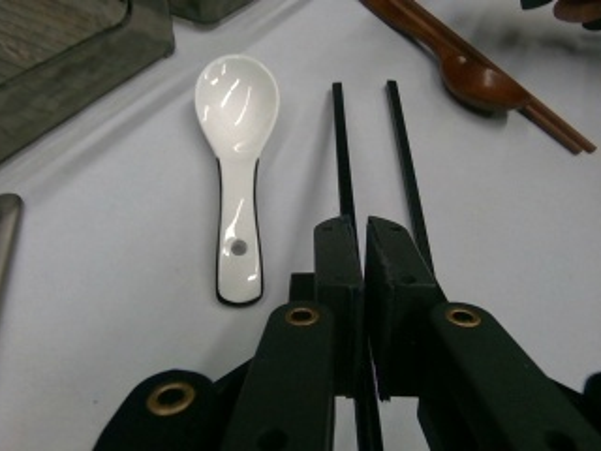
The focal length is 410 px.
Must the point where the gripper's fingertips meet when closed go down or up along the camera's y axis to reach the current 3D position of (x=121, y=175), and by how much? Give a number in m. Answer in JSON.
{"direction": "up", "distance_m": 0.030}

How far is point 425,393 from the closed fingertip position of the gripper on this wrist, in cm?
4.7

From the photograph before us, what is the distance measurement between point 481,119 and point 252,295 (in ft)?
0.589

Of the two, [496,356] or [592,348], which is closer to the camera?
[496,356]

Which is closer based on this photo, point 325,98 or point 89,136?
point 89,136

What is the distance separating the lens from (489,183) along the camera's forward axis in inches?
8.12

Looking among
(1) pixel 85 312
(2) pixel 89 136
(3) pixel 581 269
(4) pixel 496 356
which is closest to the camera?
(4) pixel 496 356

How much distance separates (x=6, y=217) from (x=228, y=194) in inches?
3.43

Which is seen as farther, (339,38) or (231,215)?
(339,38)

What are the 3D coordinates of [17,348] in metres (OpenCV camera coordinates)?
(-0.093, 0.040, 0.138)

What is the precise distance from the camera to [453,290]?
0.542 feet

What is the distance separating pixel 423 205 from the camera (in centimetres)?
19.3

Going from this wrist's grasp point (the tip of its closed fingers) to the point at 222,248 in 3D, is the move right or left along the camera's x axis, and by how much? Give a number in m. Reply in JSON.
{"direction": "left", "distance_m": 0.045}

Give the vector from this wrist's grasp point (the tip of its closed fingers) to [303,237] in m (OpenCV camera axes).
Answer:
(-0.014, -0.002, 0.063)

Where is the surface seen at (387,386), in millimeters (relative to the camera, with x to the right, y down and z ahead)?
(17, 31, 78)

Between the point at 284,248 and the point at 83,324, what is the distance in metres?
0.078

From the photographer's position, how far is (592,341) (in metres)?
0.155

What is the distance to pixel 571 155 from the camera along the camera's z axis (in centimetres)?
22.6

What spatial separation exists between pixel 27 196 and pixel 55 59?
63 millimetres

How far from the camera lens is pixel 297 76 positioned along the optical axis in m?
0.253

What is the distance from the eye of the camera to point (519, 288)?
0.168m

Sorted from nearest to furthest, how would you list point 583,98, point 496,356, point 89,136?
point 496,356
point 89,136
point 583,98

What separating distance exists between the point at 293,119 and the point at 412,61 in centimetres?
11.1

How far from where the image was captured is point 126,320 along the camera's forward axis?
0.147 m

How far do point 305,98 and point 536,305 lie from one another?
0.530 ft

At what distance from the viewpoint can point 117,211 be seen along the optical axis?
176 millimetres

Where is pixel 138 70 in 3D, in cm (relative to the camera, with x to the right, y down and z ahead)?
(-9.1, -8.7, 23.4)
